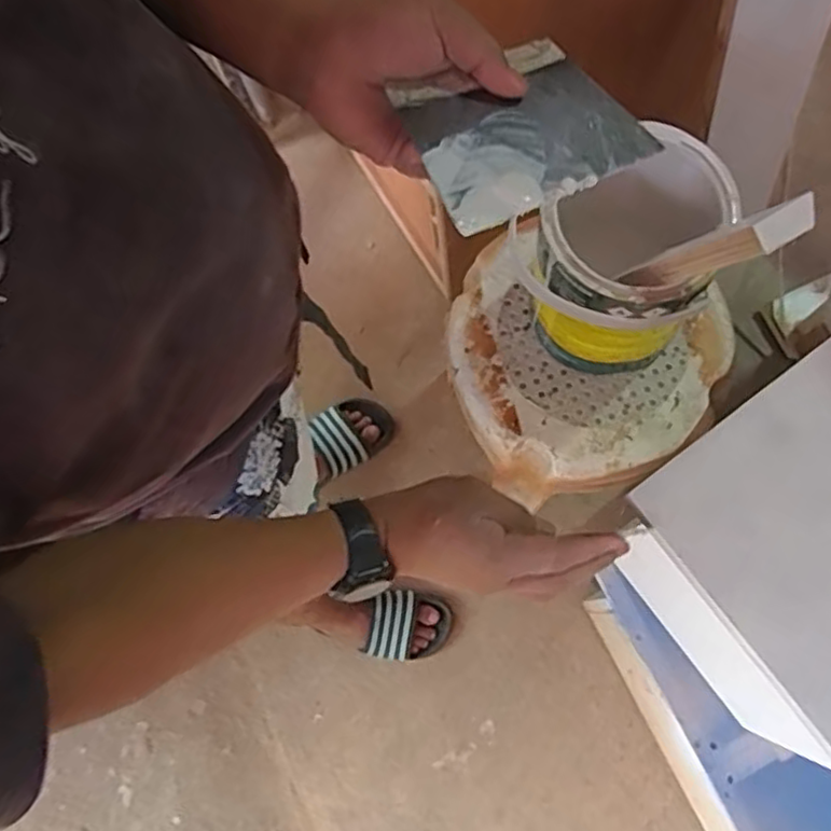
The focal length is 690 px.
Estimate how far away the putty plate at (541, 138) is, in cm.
36.6
